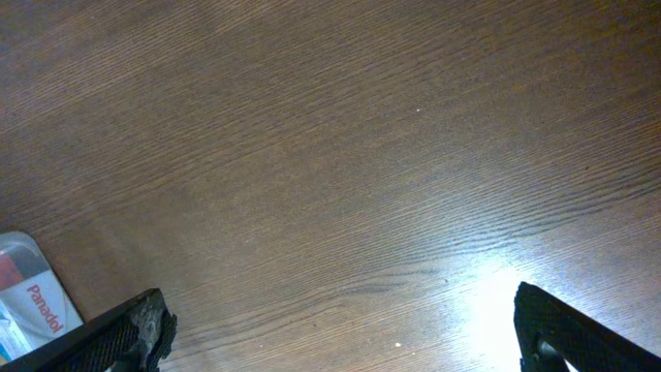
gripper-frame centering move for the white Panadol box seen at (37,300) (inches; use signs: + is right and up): (-10, -6)
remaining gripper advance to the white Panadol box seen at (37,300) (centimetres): 15
